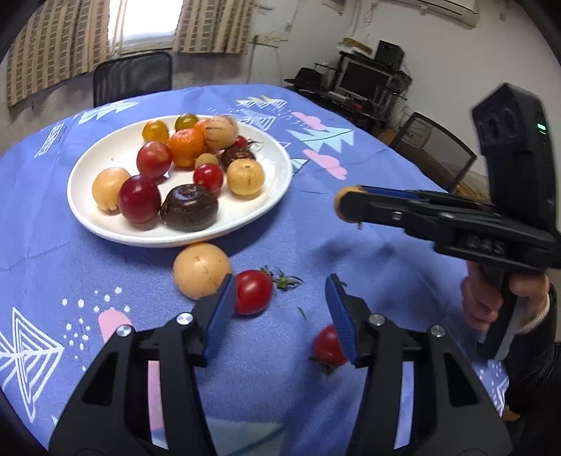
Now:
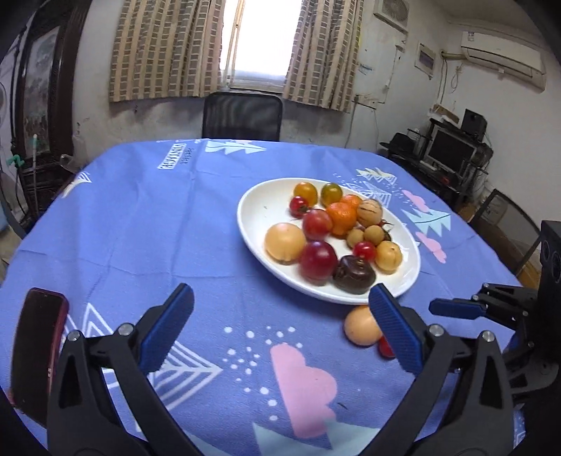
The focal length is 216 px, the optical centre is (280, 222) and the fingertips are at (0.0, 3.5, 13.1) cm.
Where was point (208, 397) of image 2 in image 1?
[59, 379]
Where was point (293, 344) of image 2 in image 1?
[121, 309]
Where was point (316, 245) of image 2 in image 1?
[133, 181]
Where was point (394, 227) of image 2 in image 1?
[264, 145]
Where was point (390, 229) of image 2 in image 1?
[260, 148]
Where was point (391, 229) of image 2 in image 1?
[260, 149]
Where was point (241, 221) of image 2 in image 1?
[71, 180]
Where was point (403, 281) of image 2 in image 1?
[264, 204]
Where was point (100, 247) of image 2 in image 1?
out of view
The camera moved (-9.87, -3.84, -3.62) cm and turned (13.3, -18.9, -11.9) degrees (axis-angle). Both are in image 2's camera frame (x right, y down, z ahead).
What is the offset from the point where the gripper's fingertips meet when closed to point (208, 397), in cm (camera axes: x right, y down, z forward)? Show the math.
Match in image 1: (59, 379)
Lens distortion: too large to triangulate
Estimated depth ≈ 11.4 cm
Right of the camera ≈ -5.4 cm
Down from the camera ≈ 13.0 cm
Offset = (right, down, depth) − fingertips = (-5.4, 13.0, 11.4) − (0.0, 3.5, 13.1) = (-5.4, 9.5, -1.7) cm
Between the fingers? no
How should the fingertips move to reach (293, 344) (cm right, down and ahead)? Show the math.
Match in image 1: (121, 309)
Lens distortion: too large to triangulate
Estimated depth ≈ 16.8 cm
Right of the camera ≈ 1.2 cm
Down from the camera ≈ 10.8 cm
Offset = (right, down, depth) − fingertips = (1.2, 10.8, 16.8) − (0.0, 3.5, 13.1) = (1.2, 7.3, 3.7) cm
Between the fingers? no
